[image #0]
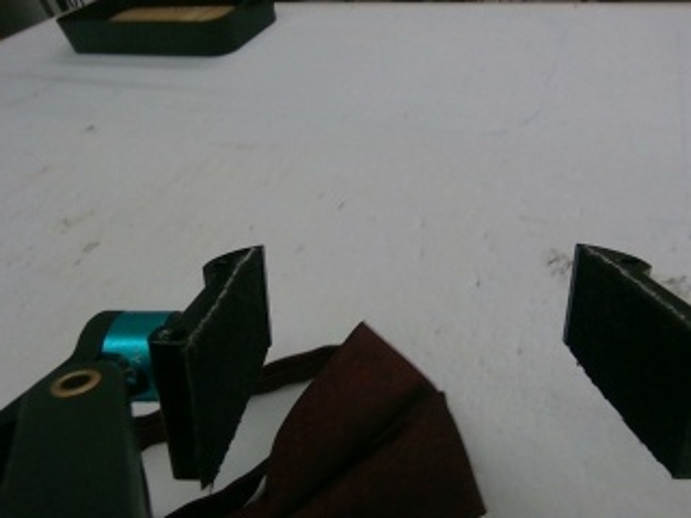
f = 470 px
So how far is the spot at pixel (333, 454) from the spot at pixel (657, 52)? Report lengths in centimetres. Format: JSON {"answer_cm": 31.9}
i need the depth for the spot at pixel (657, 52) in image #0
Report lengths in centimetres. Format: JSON {"answer_cm": 28.9}
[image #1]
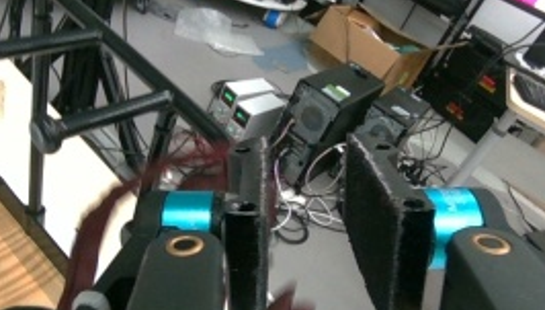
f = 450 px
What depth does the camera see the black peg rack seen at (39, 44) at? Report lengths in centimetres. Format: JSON {"answer_cm": 15.6}
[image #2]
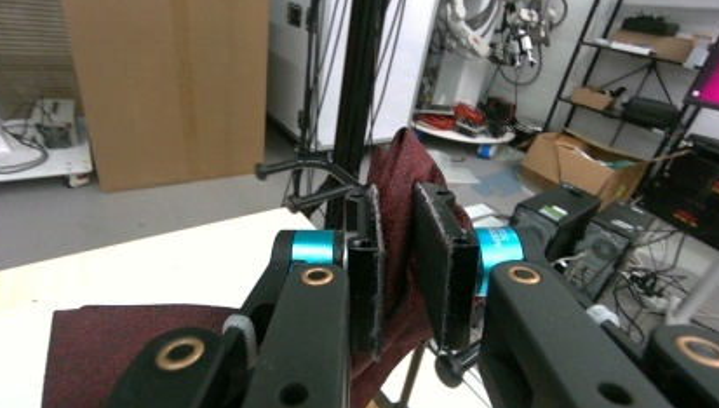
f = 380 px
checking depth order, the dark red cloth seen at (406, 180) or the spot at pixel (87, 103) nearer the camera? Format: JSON {"answer": "dark red cloth seen at (406, 180)"}
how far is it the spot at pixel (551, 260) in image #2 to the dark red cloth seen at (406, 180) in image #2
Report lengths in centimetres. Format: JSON {"answer_cm": 144.9}
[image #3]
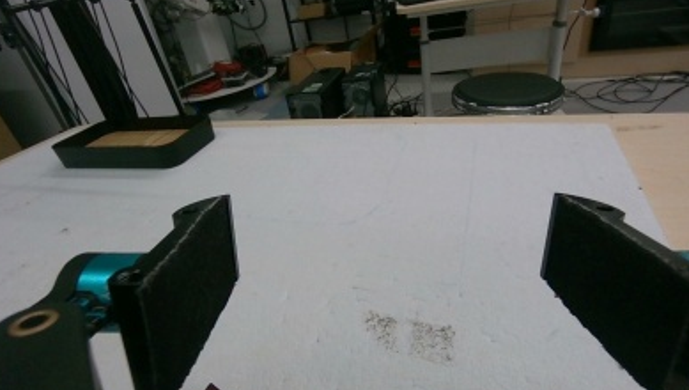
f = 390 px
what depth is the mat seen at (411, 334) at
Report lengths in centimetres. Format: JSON {"answer_cm": 20.9}
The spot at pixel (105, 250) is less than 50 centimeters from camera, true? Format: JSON {"answer": true}
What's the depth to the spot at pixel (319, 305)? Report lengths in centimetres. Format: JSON {"answer_cm": 23.9}
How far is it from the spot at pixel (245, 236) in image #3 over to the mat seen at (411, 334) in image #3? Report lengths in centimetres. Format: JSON {"answer_cm": 16.4}
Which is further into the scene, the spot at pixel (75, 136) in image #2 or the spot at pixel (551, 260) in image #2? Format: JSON {"answer": "spot at pixel (75, 136) in image #2"}
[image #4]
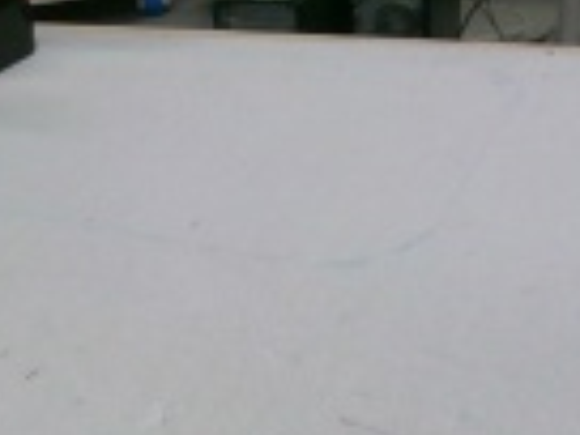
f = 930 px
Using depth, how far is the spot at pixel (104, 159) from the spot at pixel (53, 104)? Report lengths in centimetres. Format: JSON {"answer_cm": 7.9}
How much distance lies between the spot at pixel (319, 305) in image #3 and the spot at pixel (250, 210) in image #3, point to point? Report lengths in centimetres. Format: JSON {"answer_cm": 14.2}
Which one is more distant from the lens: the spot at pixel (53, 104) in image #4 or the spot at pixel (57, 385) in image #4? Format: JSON {"answer": "spot at pixel (53, 104) in image #4"}
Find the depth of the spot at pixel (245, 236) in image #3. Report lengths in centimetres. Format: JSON {"answer_cm": 31.5}
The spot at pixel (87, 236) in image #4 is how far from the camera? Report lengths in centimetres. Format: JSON {"answer_cm": 30.9}
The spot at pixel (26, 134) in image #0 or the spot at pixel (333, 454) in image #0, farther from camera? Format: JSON {"answer": "spot at pixel (26, 134) in image #0"}
